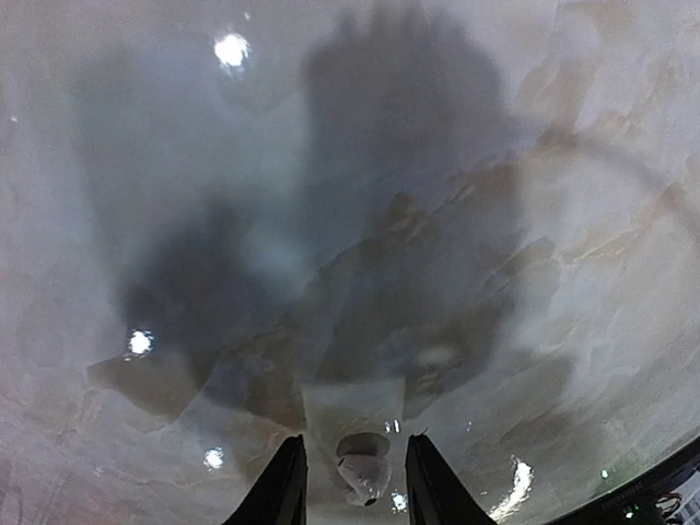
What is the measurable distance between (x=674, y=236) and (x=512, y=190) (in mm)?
67

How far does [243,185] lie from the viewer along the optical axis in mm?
69

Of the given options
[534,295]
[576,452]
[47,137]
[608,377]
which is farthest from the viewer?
[576,452]

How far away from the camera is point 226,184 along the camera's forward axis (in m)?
0.069

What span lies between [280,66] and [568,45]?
6.0cm

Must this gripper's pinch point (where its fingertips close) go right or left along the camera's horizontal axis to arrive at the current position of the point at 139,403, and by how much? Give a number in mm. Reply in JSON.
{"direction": "left", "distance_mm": 64}

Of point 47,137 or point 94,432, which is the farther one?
point 94,432

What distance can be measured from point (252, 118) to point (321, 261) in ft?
0.106

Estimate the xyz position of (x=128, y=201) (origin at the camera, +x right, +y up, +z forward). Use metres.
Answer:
(-0.047, 0.012, 0.068)

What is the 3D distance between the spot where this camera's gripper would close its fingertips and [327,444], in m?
0.015

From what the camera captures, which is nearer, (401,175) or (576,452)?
(401,175)

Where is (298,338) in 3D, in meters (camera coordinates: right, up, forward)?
(-0.013, -0.018, 0.086)

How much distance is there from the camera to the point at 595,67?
63 mm

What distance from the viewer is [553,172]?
0.241 ft

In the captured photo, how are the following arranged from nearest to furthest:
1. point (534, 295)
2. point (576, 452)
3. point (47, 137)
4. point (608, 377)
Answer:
1. point (47, 137)
2. point (534, 295)
3. point (608, 377)
4. point (576, 452)

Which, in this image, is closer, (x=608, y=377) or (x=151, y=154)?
(x=151, y=154)

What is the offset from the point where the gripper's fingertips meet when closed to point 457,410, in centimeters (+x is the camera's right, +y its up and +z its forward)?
(3.1, 0.7, 1.1)

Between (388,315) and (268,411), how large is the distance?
1.76 inches

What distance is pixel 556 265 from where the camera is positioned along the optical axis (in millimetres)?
84

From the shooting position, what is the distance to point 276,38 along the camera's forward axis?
2.28 inches

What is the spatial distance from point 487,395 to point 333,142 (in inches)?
3.31

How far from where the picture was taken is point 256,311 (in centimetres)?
8.2

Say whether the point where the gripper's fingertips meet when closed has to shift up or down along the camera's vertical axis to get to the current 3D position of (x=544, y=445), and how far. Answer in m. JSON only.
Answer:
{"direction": "down", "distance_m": 0.021}

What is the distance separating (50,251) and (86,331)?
24 millimetres

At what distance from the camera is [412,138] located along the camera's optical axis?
68 mm

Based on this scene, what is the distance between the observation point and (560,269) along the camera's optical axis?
0.085 metres

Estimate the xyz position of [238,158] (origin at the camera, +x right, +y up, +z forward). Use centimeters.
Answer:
(-2.1, 2.0, 6.7)
